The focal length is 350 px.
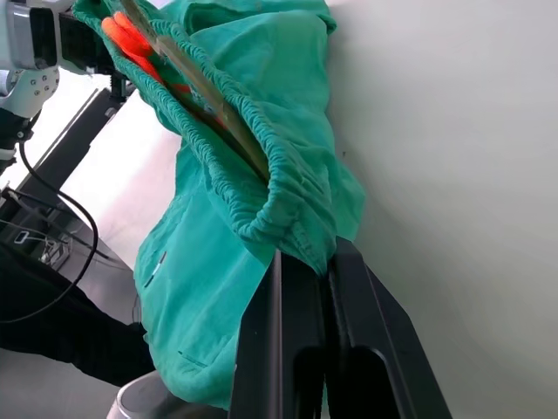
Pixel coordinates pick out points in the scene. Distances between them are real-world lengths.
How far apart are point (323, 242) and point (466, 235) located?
0.117m

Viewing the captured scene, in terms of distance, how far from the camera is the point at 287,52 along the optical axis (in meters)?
0.208

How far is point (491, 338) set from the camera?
134 mm

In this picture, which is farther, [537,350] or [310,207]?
[537,350]

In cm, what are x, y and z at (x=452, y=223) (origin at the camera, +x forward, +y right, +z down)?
(16.5, 8.6, 0.7)

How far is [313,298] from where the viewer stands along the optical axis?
0.064 m

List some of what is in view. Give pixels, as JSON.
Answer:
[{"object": "waistband", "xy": [261, 200]}]

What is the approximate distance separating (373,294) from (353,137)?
182 millimetres

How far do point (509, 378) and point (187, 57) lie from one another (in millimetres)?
159

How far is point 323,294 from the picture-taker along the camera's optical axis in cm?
6.9

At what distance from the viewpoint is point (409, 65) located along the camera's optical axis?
235 millimetres

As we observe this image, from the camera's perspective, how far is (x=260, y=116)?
0.083 m

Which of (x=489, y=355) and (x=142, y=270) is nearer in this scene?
(x=489, y=355)

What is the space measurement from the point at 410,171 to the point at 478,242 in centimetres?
5.5

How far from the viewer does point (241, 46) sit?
0.195 m

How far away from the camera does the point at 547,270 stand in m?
0.134

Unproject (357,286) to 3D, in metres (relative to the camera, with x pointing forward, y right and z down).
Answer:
(0.067, 0.016, 0.015)

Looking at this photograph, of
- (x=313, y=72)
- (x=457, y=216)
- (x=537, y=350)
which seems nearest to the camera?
(x=537, y=350)
